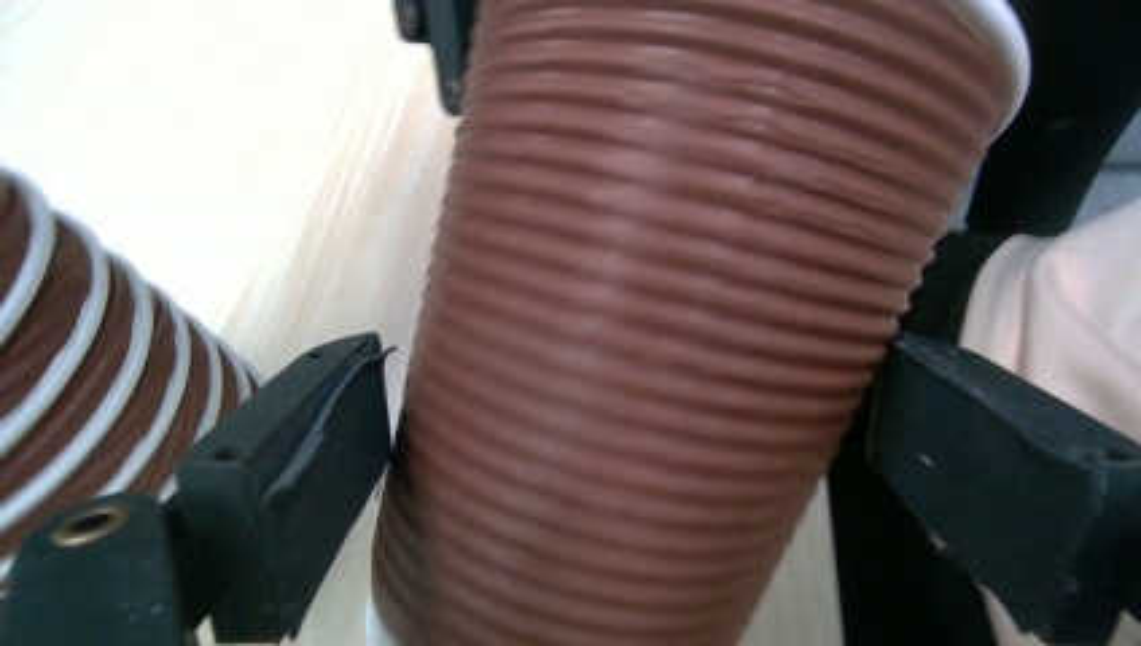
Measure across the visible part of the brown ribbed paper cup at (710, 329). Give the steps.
Real size ≈ 6.7 cm
Edge pixels: (432, 275), (876, 362)
Size in pixels = √((876 - 432)² + (362 - 275)²) = 452 px
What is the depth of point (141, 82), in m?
0.34
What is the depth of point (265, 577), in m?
0.07
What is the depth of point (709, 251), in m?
0.06
